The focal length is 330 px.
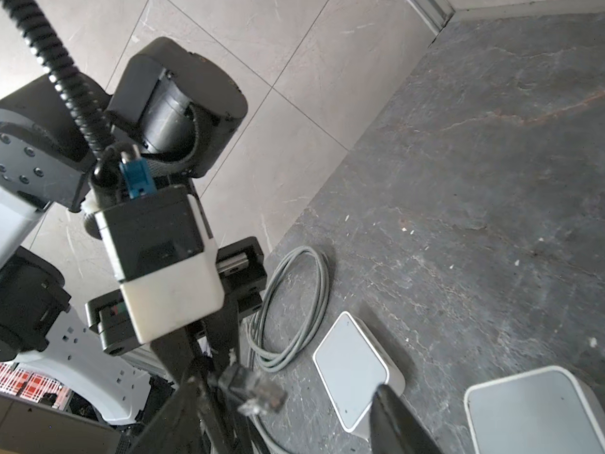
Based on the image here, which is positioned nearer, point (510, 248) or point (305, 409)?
point (510, 248)

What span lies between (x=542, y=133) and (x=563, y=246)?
0.116 metres

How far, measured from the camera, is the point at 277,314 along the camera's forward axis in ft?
1.816

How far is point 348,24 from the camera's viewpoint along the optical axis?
23.77 inches

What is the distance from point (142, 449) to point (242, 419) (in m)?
0.119

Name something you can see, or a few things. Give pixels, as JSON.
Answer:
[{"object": "clear-tipped plug", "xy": [260, 390]}, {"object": "grey cable coil", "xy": [291, 308]}]

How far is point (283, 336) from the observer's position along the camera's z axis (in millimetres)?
508

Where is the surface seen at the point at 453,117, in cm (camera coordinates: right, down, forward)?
(19.5, -13.3, 42.6)

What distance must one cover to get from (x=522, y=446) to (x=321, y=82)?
596 mm

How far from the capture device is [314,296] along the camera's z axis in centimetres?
45.4

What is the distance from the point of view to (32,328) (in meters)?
0.351

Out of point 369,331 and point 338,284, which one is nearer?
point 369,331

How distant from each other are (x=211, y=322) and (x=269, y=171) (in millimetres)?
560

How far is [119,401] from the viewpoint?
1.473 ft

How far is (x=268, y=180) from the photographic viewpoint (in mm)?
720

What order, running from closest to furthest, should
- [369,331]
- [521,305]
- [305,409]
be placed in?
[521,305], [369,331], [305,409]

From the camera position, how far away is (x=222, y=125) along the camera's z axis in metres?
0.184

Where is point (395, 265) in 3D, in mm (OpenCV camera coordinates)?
(107, 42, 388)
